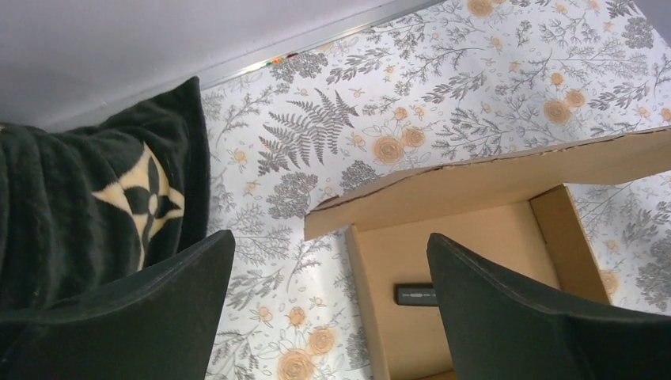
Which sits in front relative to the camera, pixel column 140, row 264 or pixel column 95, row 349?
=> pixel column 95, row 349
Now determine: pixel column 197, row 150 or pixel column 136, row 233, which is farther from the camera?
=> pixel column 197, row 150
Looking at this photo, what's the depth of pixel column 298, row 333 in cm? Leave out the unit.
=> 38.8
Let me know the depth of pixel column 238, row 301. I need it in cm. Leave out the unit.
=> 39.2
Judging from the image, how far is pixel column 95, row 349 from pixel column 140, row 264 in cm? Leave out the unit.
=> 30.9
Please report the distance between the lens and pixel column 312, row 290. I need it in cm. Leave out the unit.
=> 40.1
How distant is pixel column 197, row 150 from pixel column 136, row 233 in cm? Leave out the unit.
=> 13.7
